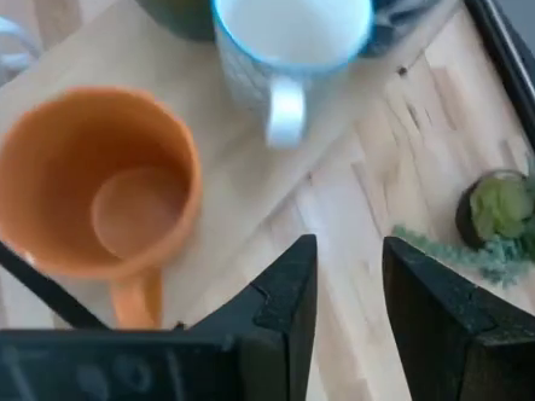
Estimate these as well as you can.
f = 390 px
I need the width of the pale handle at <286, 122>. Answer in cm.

It's about 2 cm across.

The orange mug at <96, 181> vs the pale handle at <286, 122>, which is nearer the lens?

It's the pale handle.

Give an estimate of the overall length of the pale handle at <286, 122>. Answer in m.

Around 0.04 m long.

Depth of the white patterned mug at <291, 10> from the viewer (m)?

Maybe 0.20 m.

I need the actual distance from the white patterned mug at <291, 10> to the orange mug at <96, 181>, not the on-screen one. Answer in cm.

approx 16 cm

